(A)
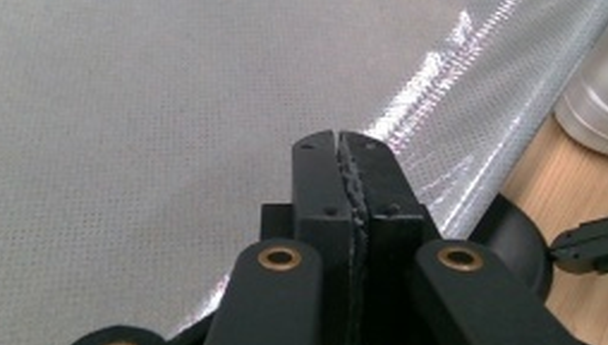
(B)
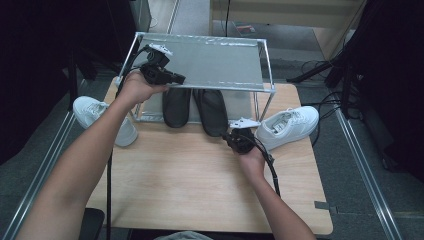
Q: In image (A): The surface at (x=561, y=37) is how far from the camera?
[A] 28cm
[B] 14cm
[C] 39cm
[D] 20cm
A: B
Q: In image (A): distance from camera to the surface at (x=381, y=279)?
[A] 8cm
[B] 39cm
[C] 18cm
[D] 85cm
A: A
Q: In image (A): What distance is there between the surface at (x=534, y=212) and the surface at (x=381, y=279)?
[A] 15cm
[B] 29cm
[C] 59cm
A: B
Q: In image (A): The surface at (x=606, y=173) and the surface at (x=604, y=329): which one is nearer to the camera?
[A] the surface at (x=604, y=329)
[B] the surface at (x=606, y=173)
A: A
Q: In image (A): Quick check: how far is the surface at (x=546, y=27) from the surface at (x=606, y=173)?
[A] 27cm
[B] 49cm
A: A
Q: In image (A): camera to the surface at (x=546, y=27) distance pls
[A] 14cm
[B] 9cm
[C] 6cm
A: A
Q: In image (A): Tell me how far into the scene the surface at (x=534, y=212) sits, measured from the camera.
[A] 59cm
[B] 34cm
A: B
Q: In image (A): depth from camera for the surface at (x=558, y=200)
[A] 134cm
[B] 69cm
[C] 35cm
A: C
